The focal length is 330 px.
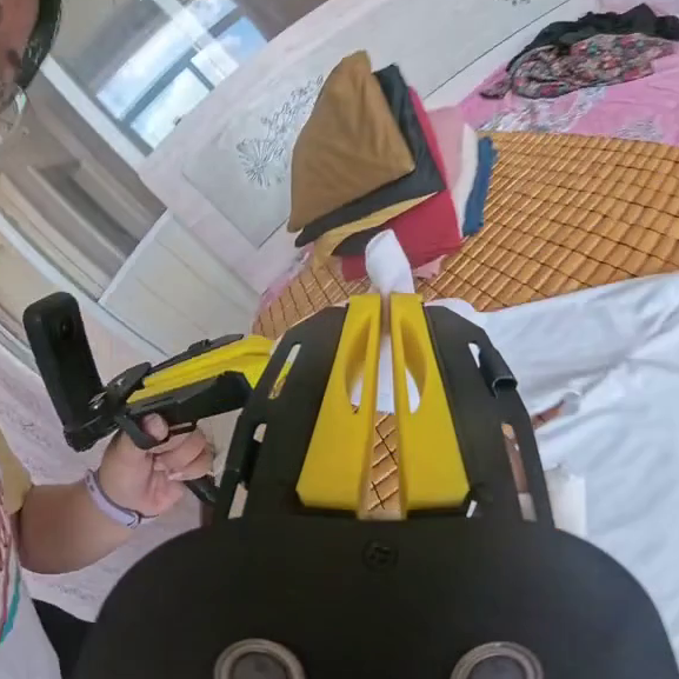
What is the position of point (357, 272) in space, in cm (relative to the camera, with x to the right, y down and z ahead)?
(3.1, -12.1, 59.0)

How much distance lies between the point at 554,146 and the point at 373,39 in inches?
24.36

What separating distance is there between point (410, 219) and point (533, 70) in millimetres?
689

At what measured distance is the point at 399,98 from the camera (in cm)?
37.1

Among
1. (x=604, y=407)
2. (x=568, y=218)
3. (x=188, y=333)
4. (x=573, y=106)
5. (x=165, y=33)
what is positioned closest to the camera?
(x=604, y=407)

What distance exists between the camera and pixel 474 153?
510 mm

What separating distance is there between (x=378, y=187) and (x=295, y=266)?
0.52 meters

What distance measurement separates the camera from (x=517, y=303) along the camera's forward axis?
0.39 m

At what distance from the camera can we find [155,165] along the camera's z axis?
2.550 ft

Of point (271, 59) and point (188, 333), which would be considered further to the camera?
point (188, 333)

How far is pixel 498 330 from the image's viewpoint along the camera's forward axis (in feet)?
1.27

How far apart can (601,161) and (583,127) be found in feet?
0.47

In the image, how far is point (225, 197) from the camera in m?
0.85

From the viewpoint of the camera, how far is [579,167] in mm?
408

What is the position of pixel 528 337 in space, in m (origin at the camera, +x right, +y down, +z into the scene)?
(0.225, 0.002, 0.353)

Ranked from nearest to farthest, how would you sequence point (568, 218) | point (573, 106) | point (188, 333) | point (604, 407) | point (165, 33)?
point (604, 407) < point (568, 218) < point (573, 106) < point (165, 33) < point (188, 333)

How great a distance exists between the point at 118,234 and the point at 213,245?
0.41 metres

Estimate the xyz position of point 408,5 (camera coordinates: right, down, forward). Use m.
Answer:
(0.170, -0.965, 0.629)

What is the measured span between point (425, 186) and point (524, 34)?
941 mm

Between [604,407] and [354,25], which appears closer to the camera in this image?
[604,407]

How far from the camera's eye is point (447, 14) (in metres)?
0.65

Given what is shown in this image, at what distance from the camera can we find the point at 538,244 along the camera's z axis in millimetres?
404
